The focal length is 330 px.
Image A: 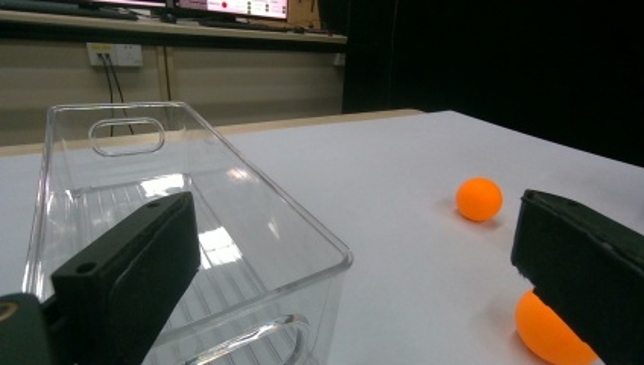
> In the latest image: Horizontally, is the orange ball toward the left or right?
right
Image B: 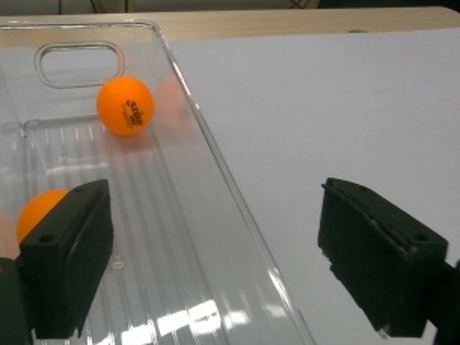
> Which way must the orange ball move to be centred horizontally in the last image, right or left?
right
